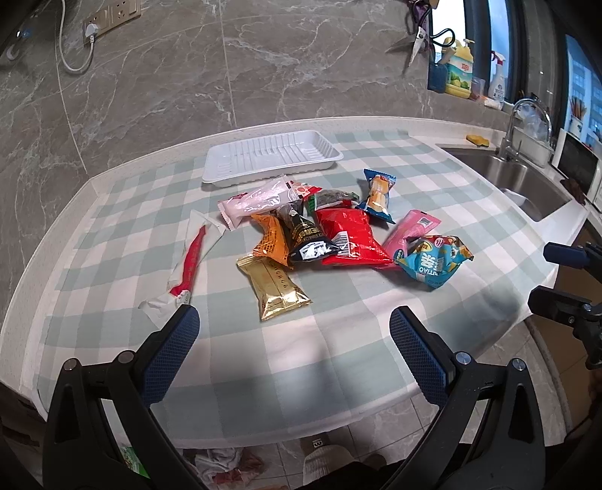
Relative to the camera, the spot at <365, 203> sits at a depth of 33.8 cm.
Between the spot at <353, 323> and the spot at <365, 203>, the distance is 18.4 cm.
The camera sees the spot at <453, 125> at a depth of 70.6 cm.
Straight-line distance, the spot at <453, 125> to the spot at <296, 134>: 66.4 cm.
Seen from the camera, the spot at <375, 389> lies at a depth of 18.1 cm.
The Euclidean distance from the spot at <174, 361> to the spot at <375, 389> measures 17.8 cm.
